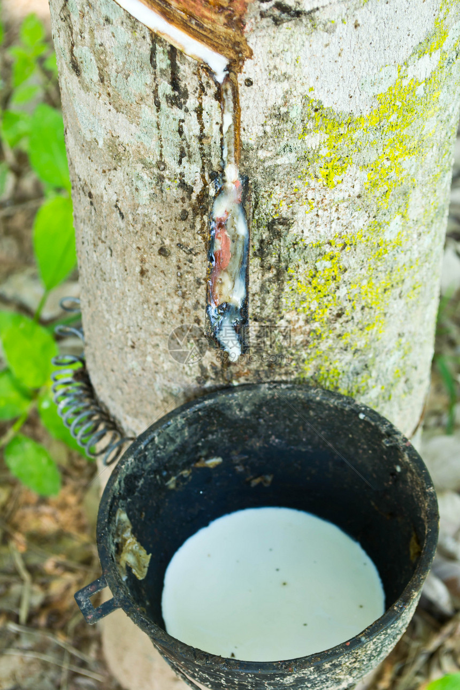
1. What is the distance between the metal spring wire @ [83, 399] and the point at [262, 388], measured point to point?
10.4 cm
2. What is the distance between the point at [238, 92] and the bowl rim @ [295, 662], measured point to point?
20.3 cm
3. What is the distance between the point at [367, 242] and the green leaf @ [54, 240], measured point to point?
26.7 cm
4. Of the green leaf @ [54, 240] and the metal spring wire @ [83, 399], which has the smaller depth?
It's the metal spring wire.
